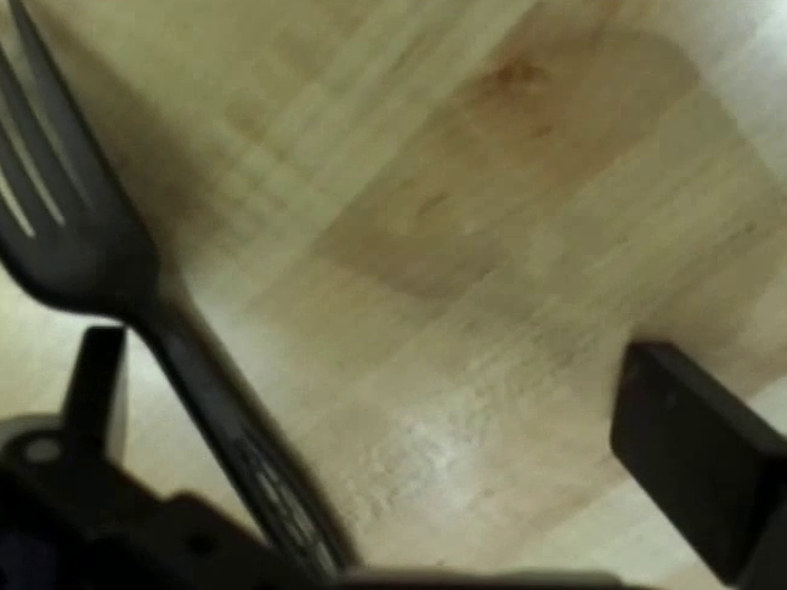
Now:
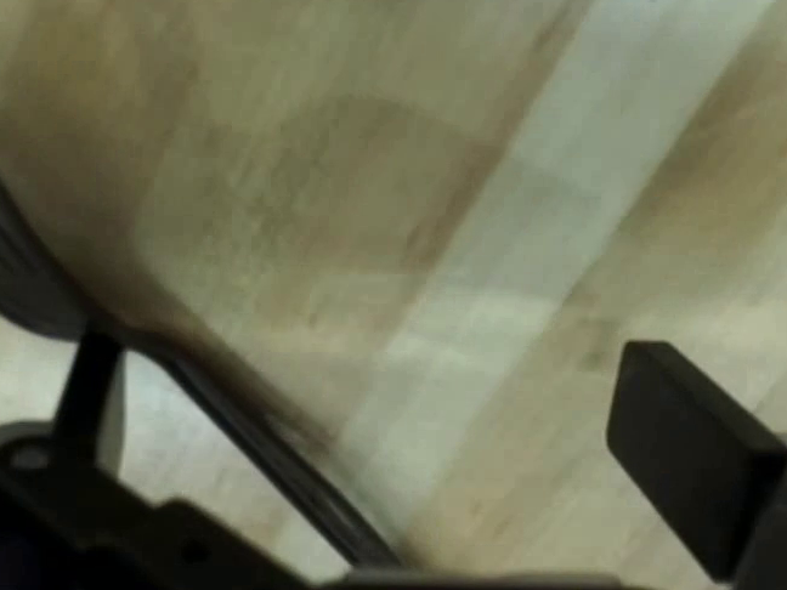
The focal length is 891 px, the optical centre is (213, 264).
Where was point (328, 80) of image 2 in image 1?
[602, 314]
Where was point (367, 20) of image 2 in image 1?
[659, 278]
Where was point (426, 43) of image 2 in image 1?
[703, 311]
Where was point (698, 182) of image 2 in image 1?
out of view
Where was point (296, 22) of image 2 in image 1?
[597, 262]
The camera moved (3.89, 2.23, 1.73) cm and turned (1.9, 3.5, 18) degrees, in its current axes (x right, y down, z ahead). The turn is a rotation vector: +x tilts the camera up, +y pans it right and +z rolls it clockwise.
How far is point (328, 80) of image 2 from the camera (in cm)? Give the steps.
In image 1: (602, 314)
Lens distortion: small
With the camera's turn undone = (602, 314) rotated by (-1.9, -3.5, -18) degrees = (541, 230)
Disparity in x = 541 − 328 = 213 px
Pixels from centre = 541 − 213 = 328 px
Depth = (focal length × move right − pixels from centre × move ahead) / disparity = (891 × 3.89 − 328 × 1.73) / 213 = (3465.99 − 567.44) / 213 = 2898.55 / 213 = 13.6 cm
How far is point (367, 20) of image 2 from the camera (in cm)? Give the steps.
In image 1: (659, 278)
Lens distortion: small
With the camera's turn undone = (659, 278) rotated by (-1.9, -3.5, -18) degrees = (581, 180)
Disparity in x = 581 − 367 = 214 px
Pixels from centre = 581 − 213 = 368 px
Depth = (focal length × move right − pixels from centre × move ahead) / disparity = (891 × 3.89 − 368 × 1.73) / 214 = (3465.99 − 636.64) / 214 = 2829.35 / 214 = 13.2 cm
